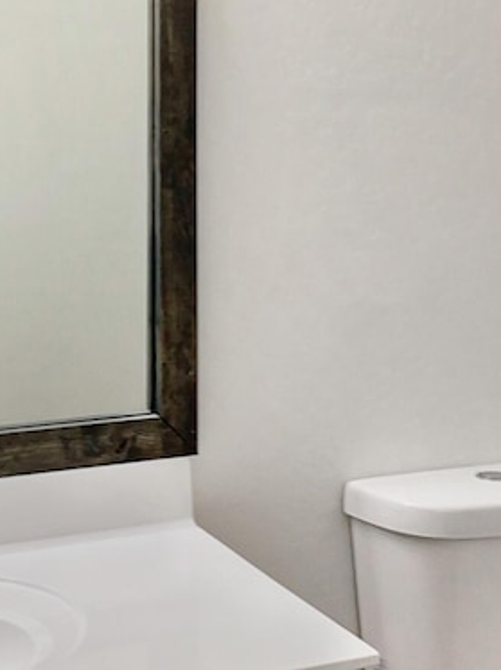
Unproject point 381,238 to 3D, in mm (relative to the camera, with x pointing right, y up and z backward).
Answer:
(193, 144, -1933)

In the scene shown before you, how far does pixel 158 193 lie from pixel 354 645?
68 cm

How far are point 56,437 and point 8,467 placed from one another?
0.25ft

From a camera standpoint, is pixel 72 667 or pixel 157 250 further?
pixel 157 250

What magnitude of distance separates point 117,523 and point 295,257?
18.1 inches

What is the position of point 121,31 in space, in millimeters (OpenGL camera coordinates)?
(-174, 407, -1717)

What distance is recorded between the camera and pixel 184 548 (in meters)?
1.70

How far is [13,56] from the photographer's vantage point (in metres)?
1.66

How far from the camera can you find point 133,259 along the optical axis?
5.74 feet

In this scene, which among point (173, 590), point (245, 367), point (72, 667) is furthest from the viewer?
point (245, 367)

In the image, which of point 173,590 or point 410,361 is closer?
point 173,590

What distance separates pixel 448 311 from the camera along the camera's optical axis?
6.56 feet

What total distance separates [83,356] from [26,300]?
0.11 metres

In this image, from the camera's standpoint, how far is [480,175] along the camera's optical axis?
2004 mm

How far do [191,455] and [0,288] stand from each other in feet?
1.18

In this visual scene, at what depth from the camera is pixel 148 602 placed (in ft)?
4.89

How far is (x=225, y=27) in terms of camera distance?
1.78 meters

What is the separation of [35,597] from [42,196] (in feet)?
1.74

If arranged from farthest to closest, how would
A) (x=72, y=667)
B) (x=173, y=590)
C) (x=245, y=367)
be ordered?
(x=245, y=367), (x=173, y=590), (x=72, y=667)

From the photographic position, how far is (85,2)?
170 centimetres

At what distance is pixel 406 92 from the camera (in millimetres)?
1932

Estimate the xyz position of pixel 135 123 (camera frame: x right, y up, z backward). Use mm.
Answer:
(-156, 287, -1735)
